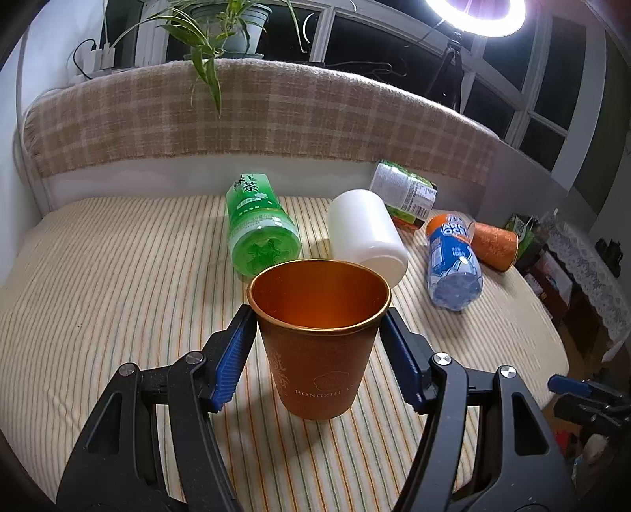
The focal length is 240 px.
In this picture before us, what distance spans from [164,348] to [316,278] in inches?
5.57

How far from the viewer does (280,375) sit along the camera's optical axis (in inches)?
4.34

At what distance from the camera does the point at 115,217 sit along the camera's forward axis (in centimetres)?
25.6

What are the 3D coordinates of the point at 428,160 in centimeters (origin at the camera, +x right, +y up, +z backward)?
(21.4, 17.1, -40.2)

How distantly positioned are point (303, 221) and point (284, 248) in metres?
0.11

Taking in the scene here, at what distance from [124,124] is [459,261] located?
457mm

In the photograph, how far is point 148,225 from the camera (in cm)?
26.1

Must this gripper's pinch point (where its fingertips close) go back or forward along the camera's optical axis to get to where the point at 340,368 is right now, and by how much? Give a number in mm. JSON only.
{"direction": "back", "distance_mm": 32}

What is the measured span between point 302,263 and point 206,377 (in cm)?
8.7

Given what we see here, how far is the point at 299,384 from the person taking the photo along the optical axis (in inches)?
4.14

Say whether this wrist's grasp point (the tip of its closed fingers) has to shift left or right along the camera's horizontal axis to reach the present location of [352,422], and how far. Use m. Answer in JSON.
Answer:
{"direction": "right", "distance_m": 0.028}

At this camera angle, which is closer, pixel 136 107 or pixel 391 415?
pixel 391 415

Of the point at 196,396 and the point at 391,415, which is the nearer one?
the point at 196,396

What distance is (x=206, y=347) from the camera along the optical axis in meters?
0.08

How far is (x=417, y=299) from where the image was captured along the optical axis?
258 millimetres

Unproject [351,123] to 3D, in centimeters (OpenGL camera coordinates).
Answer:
(5.3, 18.8, -32.3)

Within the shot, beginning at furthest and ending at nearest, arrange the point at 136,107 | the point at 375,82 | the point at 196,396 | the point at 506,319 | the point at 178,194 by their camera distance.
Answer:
the point at 178,194 > the point at 375,82 > the point at 506,319 > the point at 136,107 > the point at 196,396

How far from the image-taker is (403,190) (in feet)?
1.04

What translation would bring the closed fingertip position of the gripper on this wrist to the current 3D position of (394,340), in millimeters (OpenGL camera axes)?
(33, -3, 37)

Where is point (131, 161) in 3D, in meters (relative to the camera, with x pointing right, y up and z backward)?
(-0.273, 0.133, -0.266)

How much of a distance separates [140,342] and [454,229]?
36.7 cm

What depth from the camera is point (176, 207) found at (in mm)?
299

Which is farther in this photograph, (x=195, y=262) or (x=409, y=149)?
(x=409, y=149)

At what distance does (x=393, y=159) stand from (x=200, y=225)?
32.4 cm

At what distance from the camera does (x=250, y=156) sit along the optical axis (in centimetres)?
32.6

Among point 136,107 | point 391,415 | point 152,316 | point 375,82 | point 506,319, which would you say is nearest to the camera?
point 391,415

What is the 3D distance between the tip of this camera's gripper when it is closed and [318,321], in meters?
0.02
